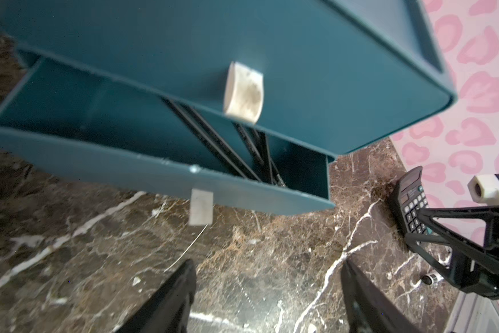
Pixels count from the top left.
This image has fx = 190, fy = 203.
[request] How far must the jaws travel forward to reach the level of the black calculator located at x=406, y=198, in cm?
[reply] 26.1 cm
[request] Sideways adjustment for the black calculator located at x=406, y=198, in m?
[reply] Right 0.289 m
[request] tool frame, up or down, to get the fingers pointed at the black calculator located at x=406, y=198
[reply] Down
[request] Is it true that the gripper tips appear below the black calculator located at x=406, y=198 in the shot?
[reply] Yes
